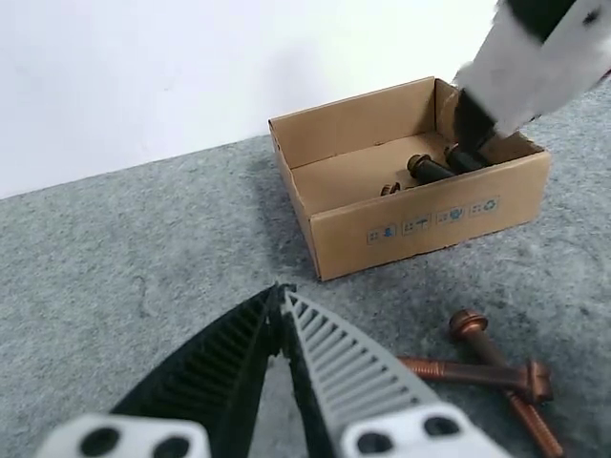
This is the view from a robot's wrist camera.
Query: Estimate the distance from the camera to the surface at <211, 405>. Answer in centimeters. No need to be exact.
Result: 8 cm.
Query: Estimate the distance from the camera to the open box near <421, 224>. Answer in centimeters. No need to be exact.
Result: 26 cm.
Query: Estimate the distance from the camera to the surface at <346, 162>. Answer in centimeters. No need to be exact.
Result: 38 cm.
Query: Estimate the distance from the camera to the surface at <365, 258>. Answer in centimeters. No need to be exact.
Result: 27 cm.
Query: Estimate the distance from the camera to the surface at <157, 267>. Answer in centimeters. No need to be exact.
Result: 32 cm.
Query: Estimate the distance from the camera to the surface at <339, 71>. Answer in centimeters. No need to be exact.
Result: 43 cm.
